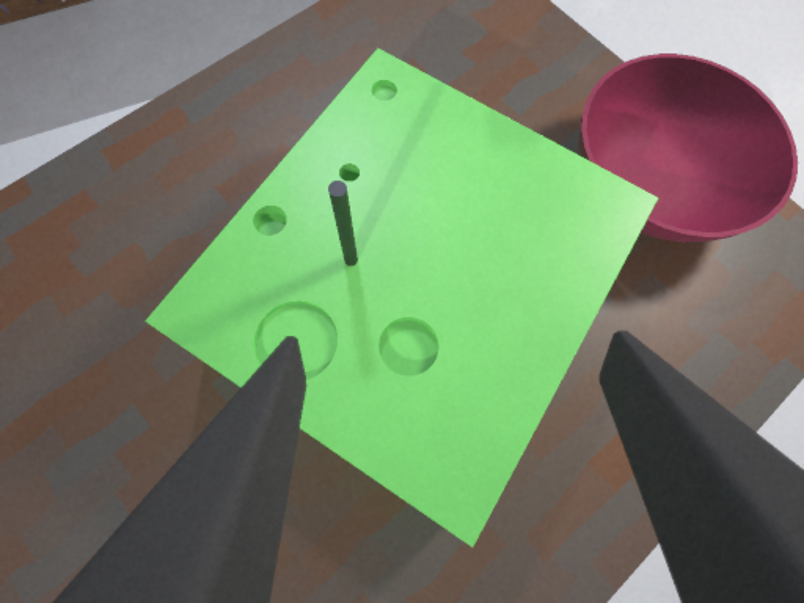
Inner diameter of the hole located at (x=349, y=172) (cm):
1.1 cm
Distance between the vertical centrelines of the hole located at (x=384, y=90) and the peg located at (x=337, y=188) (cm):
10.3 cm
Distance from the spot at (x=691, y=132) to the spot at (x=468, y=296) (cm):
23.6 cm
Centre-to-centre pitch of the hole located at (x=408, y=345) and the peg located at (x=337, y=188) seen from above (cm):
5.1 cm
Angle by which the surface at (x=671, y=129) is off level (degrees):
40°
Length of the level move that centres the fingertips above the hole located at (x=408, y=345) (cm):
2.7 cm
